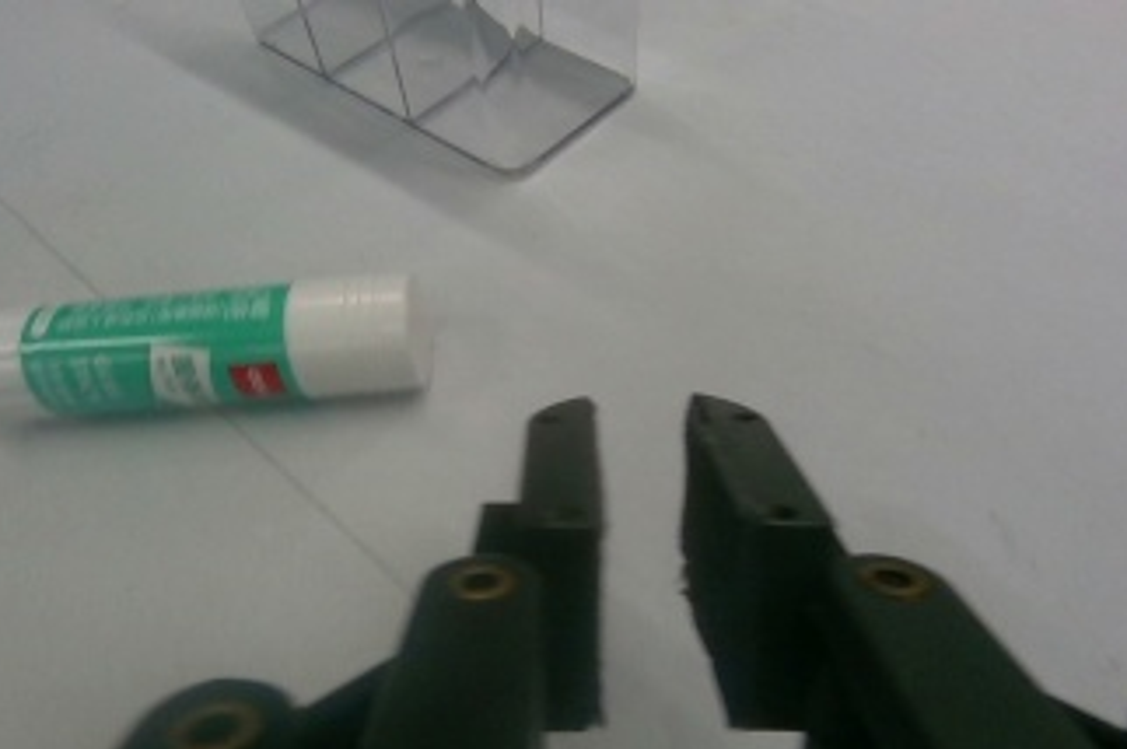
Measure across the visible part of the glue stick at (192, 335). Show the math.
Real size ~ 2.5 cm
Edge pixels: (189, 293), (198, 408)
Size in pixels = sqrt((198 - 189)**2 + (408 - 293)**2) = 115 px
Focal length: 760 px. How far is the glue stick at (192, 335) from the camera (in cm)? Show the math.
Depth = focal length * real size / size in pixels = 760 * 2.5 / 115 = 16.5 cm
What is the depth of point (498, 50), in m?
0.231
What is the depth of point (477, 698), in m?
0.057
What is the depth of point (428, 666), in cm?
6.0
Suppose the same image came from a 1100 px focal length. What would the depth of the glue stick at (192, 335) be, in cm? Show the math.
Depth = focal length * real size / size in pixels = 1100 * 2.5 / 115 = 23.9 cm
